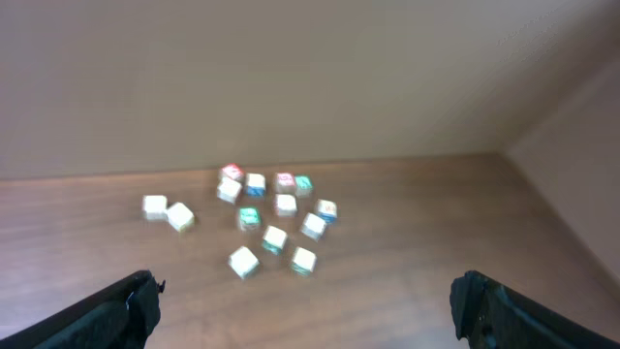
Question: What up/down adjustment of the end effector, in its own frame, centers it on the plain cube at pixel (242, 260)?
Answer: 27.0 centimeters down

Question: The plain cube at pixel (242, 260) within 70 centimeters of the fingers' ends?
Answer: yes

